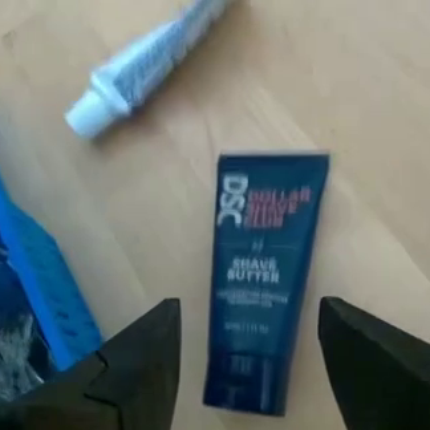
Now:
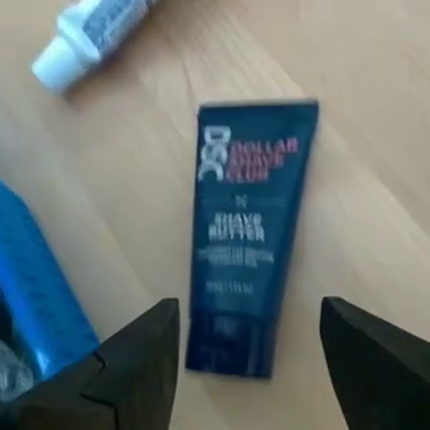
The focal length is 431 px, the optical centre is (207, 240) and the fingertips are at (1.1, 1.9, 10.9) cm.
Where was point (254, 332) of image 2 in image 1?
[268, 368]
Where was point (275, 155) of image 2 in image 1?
[289, 204]
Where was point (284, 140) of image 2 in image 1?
[298, 189]
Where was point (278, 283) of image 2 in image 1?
[291, 323]
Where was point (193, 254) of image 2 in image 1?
[212, 294]
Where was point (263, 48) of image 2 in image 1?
[279, 104]
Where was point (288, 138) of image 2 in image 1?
[301, 188]
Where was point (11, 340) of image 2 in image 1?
[45, 373]
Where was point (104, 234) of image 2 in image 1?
[128, 272]
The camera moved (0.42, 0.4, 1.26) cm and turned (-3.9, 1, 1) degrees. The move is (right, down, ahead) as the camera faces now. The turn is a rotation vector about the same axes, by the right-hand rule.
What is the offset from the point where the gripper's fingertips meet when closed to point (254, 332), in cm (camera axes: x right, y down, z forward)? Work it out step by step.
Same point in image 1: (268, 368)
Lens distortion: small
Without the rotation = (268, 368) rotated by (3.9, -1, -1) degrees = (261, 335)
Shift in x = 261 - 254 = 7 px, too small to triangulate
Estimated depth ~ 12.6 cm
Right of the camera = (x - centre x) * depth / focal length = (254 - 207) * 12.6 / 431 = 1.4 cm
Down from the camera = (y - centre y) * depth / focal length = (332 - 240) * 12.6 / 431 = 2.7 cm
Offset = (right, down, depth) - fingertips = (1.4, 2.7, 12.6) - (1.1, 1.9, 10.9) = (0.3, 0.8, 1.7) cm
Between the fingers? maybe
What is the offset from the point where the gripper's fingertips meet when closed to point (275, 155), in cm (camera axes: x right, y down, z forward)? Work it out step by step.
Same point in image 1: (289, 204)
Lens distortion: small
Without the rotation = (289, 204) rotated by (3.9, -1, -1) degrees = (281, 173)
Shift in y = 173 - 155 = 18 px
Pixels from centre = 173 - 240 = -67 px
Depth = (focal length * move down - pixels from centre * move ahead) / shift = (431 * 0.4 - (-67) * 1.26) / 18 = (172.4 - (-84.42)) / 18 = 256.82 / 18 = 14.3 cm
Right of the camera = (x - centre x) * depth / focal length = (275 - 207) * 14.3 / 431 = 2.3 cm
Down from the camera = (y - centre y) * depth / focal length = (155 - 240) * 14.3 / 431 = -2.8 cm
Offset = (right, down, depth) - fingertips = (2.3, -2.8, 14.3) - (1.1, 1.9, 10.9) = (1.2, -4.7, 3.4) cm
Between the fingers? no
